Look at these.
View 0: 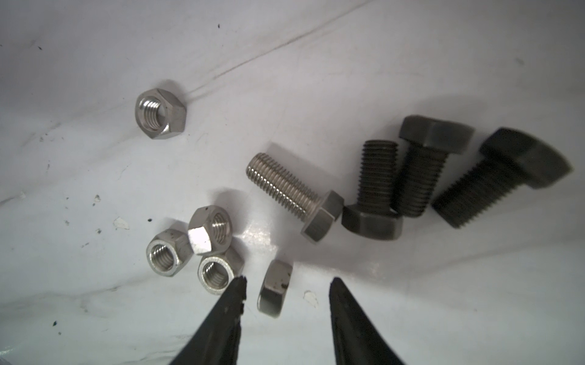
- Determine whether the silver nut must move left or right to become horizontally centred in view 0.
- right
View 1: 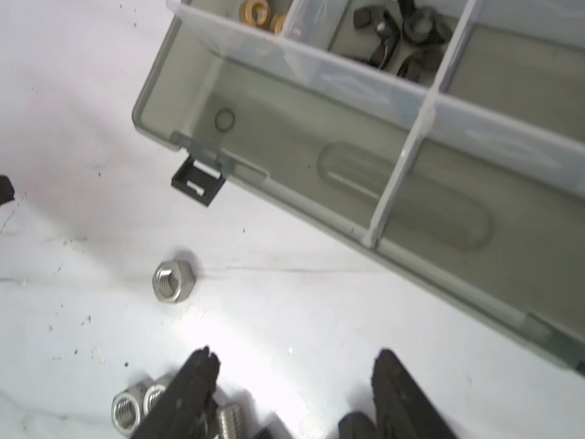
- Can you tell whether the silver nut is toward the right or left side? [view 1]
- left
